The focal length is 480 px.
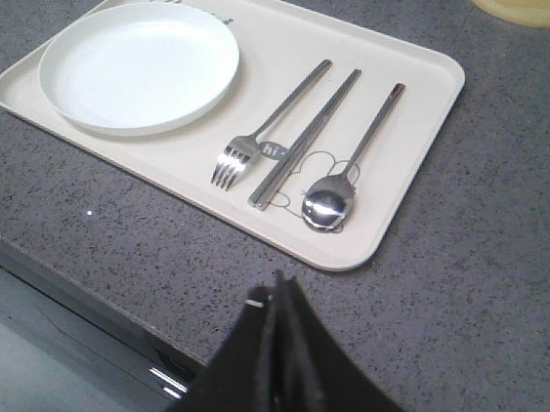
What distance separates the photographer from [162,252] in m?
0.356

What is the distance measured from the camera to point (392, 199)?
379mm

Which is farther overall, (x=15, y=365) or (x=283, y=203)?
(x=15, y=365)

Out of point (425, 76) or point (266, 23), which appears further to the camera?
point (266, 23)

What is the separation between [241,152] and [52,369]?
3.298 feet

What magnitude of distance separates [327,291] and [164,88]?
246 millimetres

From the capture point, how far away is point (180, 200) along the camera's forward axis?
0.383m

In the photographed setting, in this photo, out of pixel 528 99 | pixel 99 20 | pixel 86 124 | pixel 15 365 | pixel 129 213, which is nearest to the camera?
pixel 129 213

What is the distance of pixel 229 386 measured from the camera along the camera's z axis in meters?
0.074

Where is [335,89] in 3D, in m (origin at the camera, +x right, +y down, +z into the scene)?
(0.057, -0.111, 0.454)

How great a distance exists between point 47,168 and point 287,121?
0.683 ft

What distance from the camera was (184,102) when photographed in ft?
1.432

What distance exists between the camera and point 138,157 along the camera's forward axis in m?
0.404

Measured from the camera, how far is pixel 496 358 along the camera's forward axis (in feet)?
1.023

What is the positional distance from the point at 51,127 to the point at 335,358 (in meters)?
0.404

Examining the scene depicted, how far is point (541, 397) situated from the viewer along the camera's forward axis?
299 millimetres

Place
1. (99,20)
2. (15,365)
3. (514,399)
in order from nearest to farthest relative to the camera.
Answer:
(514,399), (99,20), (15,365)

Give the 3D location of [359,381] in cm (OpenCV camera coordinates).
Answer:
(1.3, 2.7, 7.5)

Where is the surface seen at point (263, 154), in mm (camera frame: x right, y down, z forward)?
(-10, -44, 407)

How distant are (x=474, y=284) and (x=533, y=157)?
0.456 ft

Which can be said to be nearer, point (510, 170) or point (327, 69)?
point (510, 170)

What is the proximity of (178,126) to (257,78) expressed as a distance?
9.8cm

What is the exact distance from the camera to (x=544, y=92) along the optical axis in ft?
1.485
